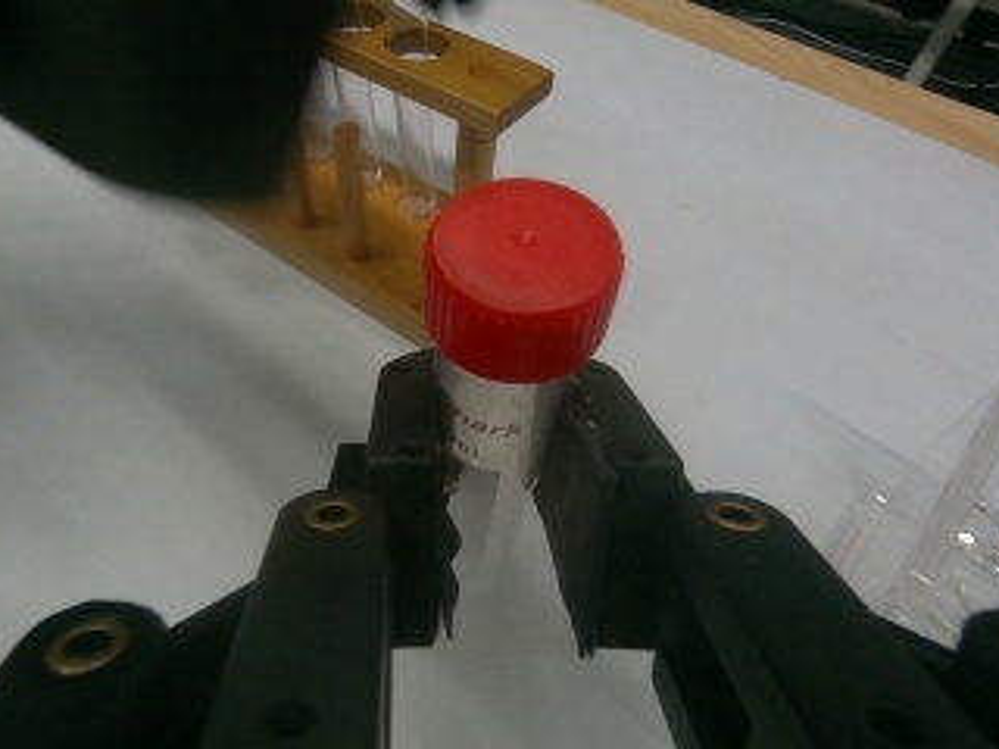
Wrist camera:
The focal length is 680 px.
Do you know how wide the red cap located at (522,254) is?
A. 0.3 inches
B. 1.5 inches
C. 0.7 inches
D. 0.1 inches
C.
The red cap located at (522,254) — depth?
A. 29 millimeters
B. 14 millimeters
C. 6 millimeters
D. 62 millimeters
D.
